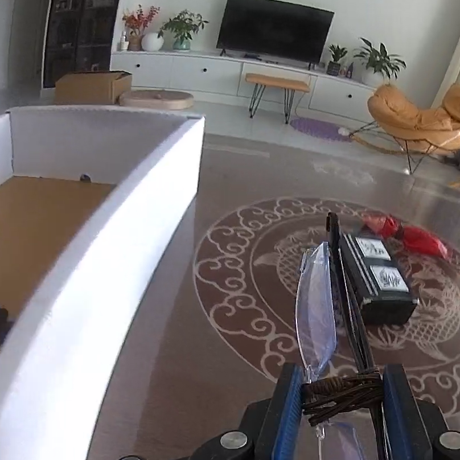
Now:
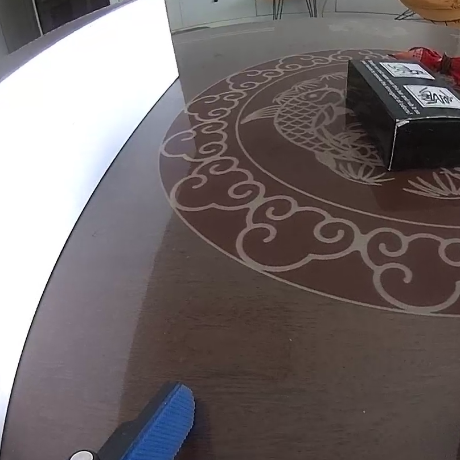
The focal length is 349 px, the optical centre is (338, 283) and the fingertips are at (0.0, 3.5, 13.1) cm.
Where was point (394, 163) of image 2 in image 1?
[355, 321]
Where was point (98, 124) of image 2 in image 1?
[156, 240]
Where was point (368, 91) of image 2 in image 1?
[345, 265]
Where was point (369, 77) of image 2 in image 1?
[347, 254]
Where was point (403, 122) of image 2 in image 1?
[367, 300]
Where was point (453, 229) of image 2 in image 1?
[386, 369]
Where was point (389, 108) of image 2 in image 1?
[358, 287]
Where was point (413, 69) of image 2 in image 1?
[377, 248]
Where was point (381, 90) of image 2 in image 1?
[355, 269]
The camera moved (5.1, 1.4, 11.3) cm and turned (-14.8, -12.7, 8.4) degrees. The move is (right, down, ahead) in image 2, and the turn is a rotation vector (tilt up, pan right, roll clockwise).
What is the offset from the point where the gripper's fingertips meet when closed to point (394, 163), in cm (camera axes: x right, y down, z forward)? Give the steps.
Same point in image 1: (355, 321)
Lens distortion: too large to triangulate
Estimated depth ≈ 18.1 cm
Right of the camera ≈ 3.1 cm
Down from the camera ≈ -6.6 cm
Offset = (right, down, depth) − fingertips = (3.1, -6.6, 18.1) − (0.0, 3.5, 13.1) = (3.1, -10.1, 5.0) cm
Between the fingers? no
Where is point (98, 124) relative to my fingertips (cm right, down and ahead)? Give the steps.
Same point in image 1: (156, 240)
Lens distortion: too large to triangulate
Estimated depth ≈ 17.1 cm
Right of the camera ≈ -15.7 cm
Down from the camera ≈ -10.4 cm
Offset = (right, down, depth) − fingertips = (-15.7, -10.4, 17.1) − (0.0, 3.5, 13.1) = (-15.7, -13.9, 4.0) cm
Between the fingers? no
